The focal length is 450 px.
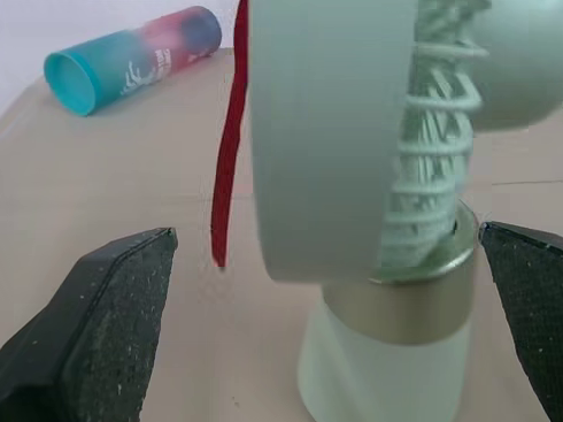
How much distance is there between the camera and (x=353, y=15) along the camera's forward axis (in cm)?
6.0

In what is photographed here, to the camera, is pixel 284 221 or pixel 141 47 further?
pixel 141 47

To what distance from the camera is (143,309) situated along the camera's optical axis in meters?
0.082

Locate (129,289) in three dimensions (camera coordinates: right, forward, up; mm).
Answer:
(-25, 77, -13)

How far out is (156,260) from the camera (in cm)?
9.1

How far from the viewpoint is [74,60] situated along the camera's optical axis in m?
0.429

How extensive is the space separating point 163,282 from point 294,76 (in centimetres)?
5.2

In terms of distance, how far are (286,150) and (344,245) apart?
0.023 metres

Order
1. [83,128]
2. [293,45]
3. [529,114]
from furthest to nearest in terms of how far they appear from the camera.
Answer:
[83,128] → [529,114] → [293,45]

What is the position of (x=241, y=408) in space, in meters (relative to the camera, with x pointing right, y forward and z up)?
(-0.018, 0.210, -0.091)

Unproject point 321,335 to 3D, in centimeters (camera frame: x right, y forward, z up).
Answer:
(1.7, 18.9, -5.2)

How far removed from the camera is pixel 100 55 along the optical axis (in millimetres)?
450

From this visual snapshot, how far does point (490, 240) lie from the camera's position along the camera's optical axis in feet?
0.323

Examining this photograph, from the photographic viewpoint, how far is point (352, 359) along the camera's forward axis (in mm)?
178

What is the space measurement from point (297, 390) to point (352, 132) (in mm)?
181

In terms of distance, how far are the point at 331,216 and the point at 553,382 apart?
0.047m

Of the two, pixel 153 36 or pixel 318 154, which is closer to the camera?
pixel 318 154

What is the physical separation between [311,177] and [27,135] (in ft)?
1.437

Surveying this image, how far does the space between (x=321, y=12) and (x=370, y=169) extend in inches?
0.93

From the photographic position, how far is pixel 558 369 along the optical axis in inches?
2.80

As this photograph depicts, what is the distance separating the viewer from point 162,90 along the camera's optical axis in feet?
1.702

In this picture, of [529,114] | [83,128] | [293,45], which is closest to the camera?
[293,45]

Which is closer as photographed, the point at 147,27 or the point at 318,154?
the point at 318,154
